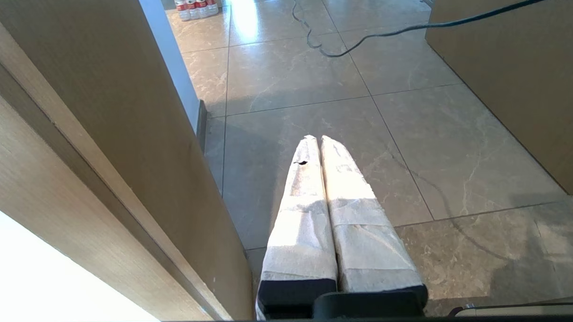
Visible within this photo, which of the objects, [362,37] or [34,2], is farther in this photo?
[362,37]

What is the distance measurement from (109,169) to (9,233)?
0.12m

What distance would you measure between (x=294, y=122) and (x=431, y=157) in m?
0.50

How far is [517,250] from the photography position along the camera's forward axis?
0.77 meters

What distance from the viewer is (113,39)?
10.72 inches

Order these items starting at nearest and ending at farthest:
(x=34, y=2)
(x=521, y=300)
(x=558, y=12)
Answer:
(x=34, y=2) < (x=521, y=300) < (x=558, y=12)

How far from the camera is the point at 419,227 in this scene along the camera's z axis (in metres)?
0.83

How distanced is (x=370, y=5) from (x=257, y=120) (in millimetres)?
1231

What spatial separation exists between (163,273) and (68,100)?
0.691ft

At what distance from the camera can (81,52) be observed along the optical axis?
0.22 meters

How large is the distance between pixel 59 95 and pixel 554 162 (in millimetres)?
1163

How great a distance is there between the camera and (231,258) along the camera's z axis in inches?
23.11

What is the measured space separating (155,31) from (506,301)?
3.691ft

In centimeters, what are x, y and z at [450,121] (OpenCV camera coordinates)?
(60.8, -14.4, 111.4)

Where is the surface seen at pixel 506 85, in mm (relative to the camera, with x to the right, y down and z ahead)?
(754, -261, 1027)

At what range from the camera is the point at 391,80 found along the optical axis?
4.345 ft

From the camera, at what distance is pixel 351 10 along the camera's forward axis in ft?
6.10

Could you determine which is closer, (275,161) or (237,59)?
(275,161)

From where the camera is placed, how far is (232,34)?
5.812ft

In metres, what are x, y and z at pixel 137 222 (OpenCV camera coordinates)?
(-0.138, 0.058, 0.286)

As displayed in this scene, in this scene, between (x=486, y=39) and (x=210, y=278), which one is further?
(x=486, y=39)

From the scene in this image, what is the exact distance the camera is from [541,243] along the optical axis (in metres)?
0.77

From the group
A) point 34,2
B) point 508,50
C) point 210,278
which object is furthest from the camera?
point 508,50
